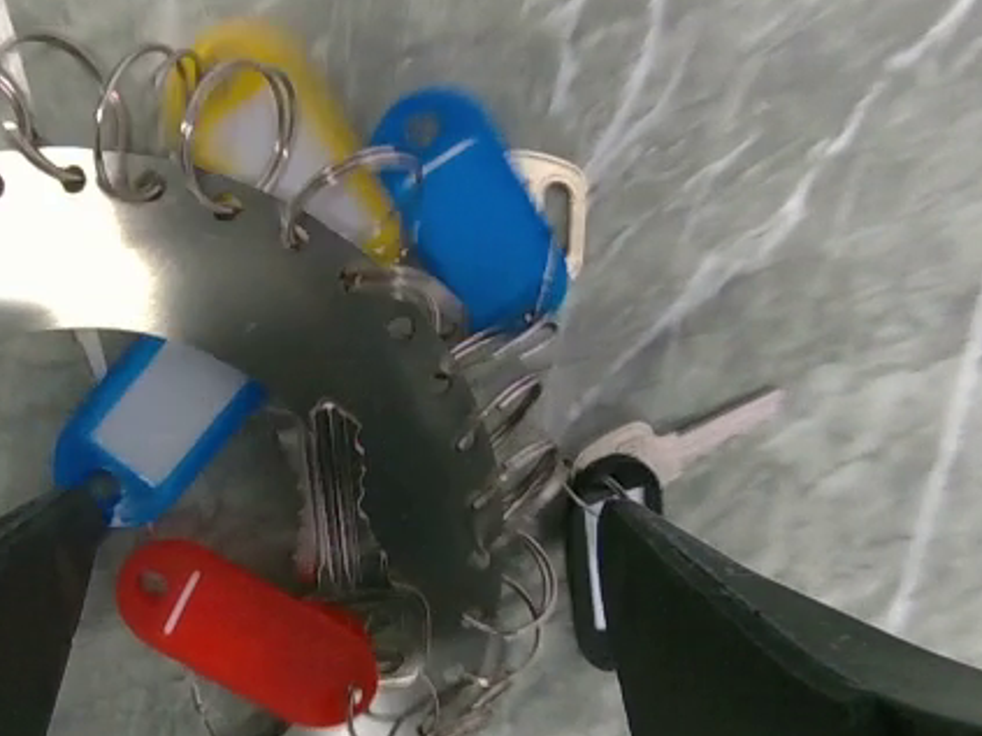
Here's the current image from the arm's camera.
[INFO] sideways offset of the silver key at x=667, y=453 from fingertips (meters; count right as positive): 0.07
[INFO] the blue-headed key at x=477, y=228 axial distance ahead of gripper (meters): 0.04
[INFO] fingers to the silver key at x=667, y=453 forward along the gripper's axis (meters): 0.03
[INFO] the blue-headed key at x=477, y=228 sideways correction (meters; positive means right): 0.02
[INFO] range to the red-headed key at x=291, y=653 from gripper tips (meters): 0.03
